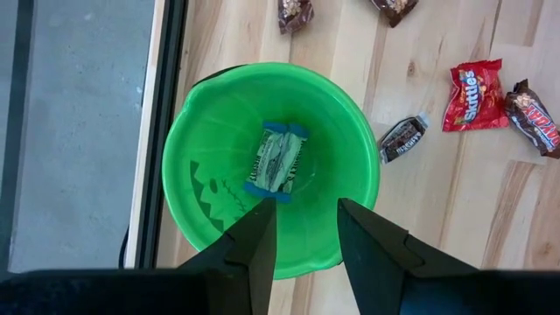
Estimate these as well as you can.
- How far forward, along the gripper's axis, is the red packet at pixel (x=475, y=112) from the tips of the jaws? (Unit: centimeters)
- Around 22.1cm to go.
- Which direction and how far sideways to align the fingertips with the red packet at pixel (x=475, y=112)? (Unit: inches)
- It comes to 8.1in to the right.
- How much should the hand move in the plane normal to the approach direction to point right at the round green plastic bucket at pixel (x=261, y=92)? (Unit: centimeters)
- You'd move 2.9cm to the left and 2.6cm up.
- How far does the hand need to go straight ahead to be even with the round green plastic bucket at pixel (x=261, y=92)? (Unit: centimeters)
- Roughly 15.8cm.
